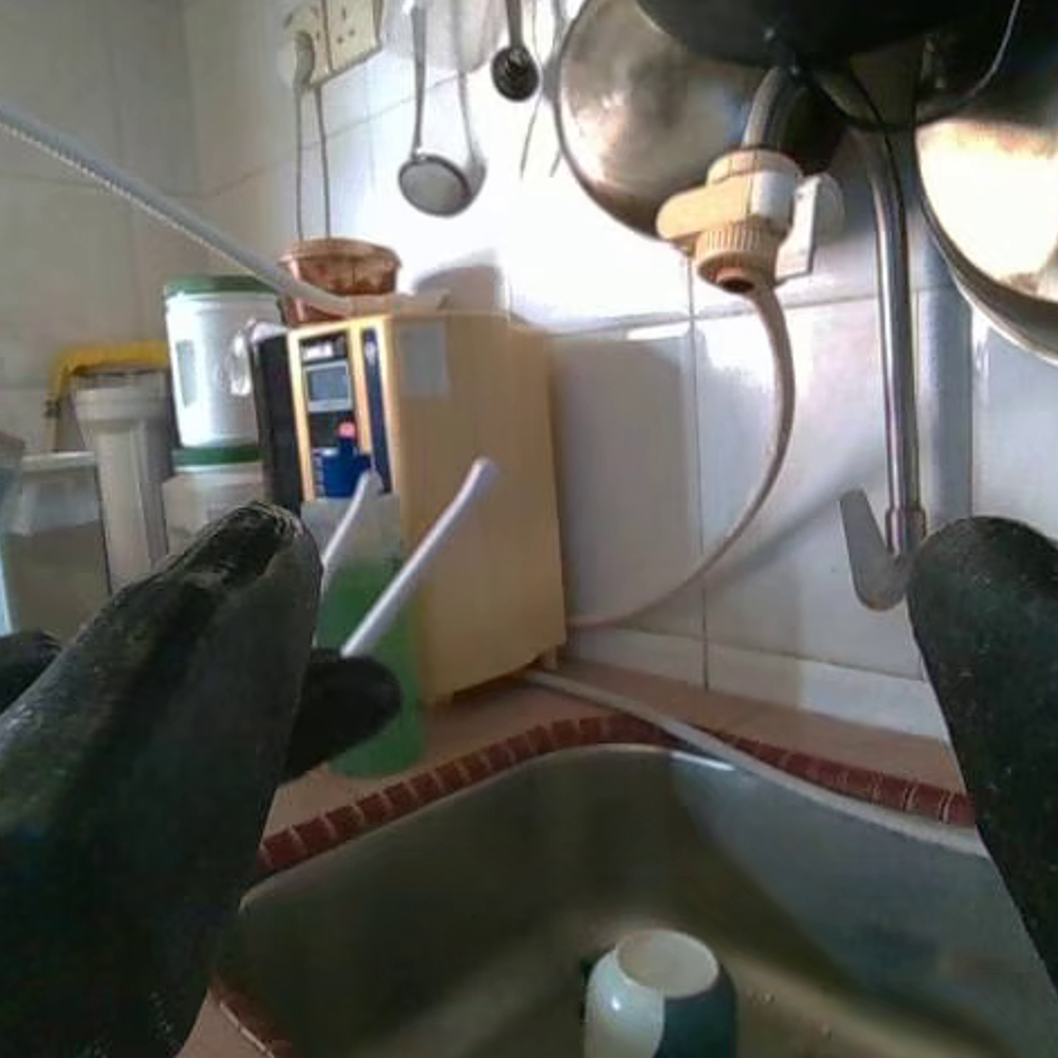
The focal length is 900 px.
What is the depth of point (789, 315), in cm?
58.6
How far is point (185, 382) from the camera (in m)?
0.851
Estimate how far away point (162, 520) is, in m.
1.017
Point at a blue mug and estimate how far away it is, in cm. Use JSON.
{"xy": [661, 1000], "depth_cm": 43.5}
